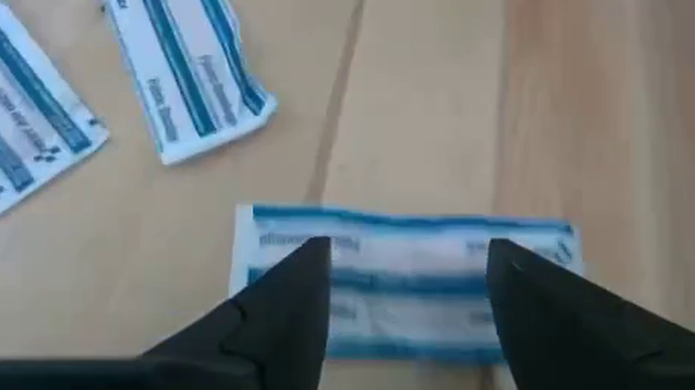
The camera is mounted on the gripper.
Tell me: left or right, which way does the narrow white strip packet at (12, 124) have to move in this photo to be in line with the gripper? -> Right.
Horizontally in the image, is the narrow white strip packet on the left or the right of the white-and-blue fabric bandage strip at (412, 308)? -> Left.
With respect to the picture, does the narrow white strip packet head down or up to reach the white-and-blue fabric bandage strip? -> Down.
